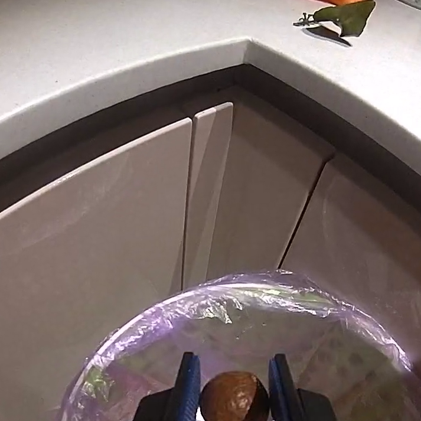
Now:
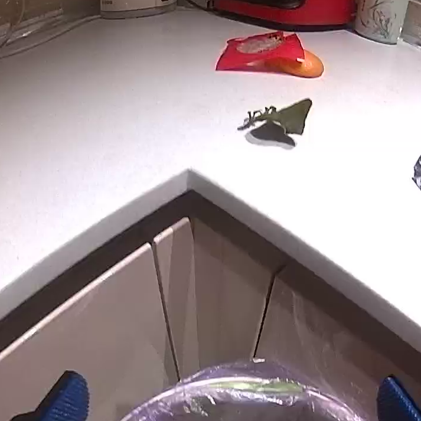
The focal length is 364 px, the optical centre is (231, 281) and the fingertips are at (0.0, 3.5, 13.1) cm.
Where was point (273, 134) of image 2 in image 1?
[328, 35]
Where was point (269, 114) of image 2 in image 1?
[329, 11]
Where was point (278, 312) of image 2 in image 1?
[321, 209]
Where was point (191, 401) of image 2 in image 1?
[214, 304]
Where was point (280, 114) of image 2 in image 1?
[341, 9]
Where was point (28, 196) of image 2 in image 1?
[70, 43]
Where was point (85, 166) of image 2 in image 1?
[136, 27]
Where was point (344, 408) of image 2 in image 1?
[378, 328]
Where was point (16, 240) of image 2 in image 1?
[56, 70]
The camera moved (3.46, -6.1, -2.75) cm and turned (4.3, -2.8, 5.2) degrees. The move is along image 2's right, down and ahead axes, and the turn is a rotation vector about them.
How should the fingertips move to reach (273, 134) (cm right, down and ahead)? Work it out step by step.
Same point in image 1: (328, 35)
Lens distortion: too large to triangulate
Depth ≈ 25.3 cm
Right of the camera ≈ 3.1 cm
Down from the camera ≈ -10.9 cm
From the fingertips = (right, down, depth) - fingertips = (3.1, -10.9, 25.3) - (0.0, 3.5, 13.1) = (3.1, -14.4, 12.2) cm
Between the fingers? no
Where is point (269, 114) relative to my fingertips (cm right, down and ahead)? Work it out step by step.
Same point in image 1: (329, 11)
Lens distortion: too large to triangulate
Depth ≈ 22.9 cm
Right of the camera ≈ 2.6 cm
Down from the camera ≈ -11.4 cm
From the fingertips = (right, down, depth) - fingertips = (2.6, -11.4, 22.9) - (0.0, 3.5, 13.1) = (2.6, -14.9, 9.8) cm
Between the fingers? no
